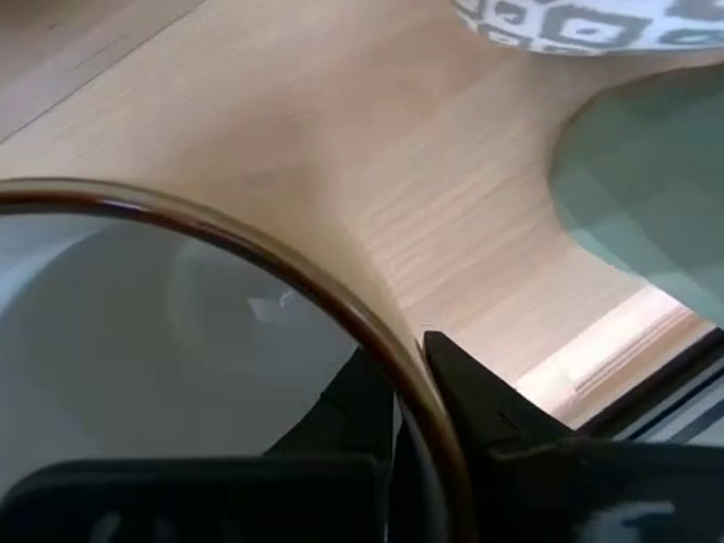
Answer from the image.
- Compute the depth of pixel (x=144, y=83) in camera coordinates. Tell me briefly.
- About 15.5 centimetres from the camera.
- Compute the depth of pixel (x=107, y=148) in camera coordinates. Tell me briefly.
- About 15.7 centimetres from the camera.
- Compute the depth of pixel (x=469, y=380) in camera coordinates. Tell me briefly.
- About 8.1 centimetres from the camera.
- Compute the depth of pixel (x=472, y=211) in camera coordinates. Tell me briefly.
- About 20.1 centimetres from the camera.
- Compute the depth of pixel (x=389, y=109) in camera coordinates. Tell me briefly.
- About 17.9 centimetres from the camera.
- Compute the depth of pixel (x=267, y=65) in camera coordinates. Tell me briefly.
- About 16.3 centimetres from the camera.
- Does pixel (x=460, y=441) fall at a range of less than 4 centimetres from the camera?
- no
